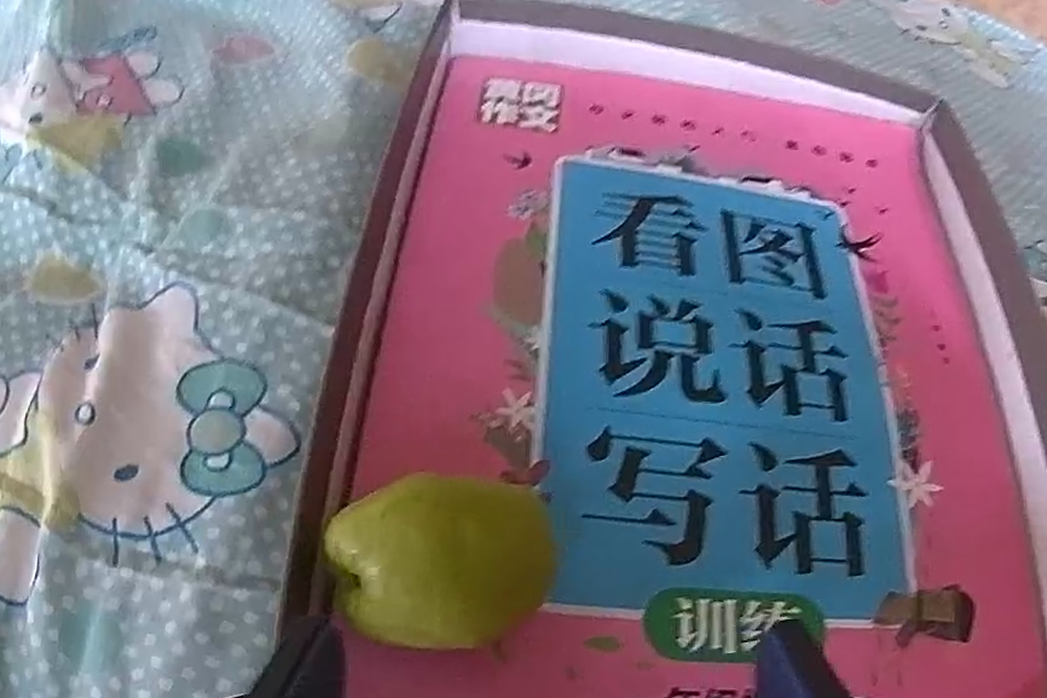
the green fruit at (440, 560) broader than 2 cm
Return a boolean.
True

